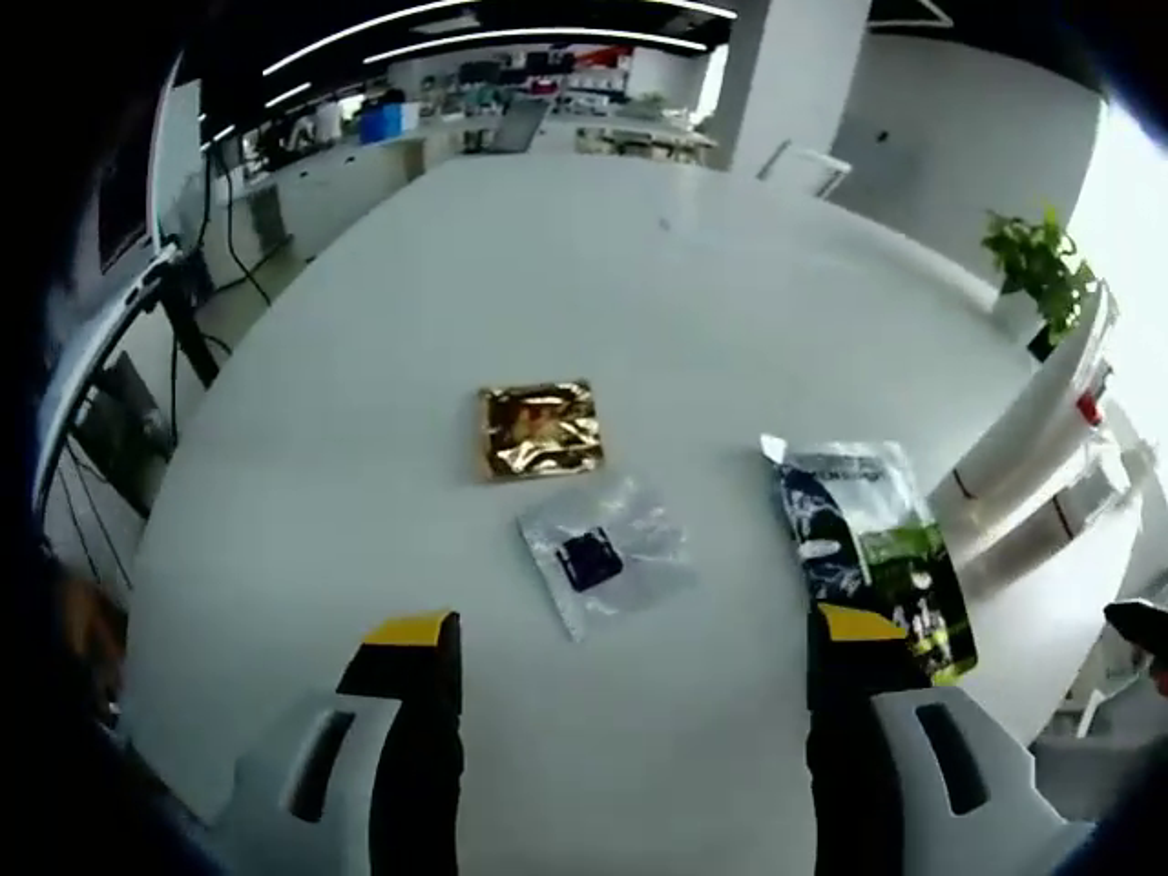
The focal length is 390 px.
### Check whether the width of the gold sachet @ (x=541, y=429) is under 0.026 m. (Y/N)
N

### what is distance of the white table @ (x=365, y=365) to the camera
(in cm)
21.2 cm or so.

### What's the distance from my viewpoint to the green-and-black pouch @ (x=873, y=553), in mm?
Approximately 163 mm.

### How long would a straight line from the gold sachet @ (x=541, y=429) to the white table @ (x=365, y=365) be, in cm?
Roughly 13.8 cm in a straight line.

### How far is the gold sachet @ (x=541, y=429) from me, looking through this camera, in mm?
It's 194 mm away.

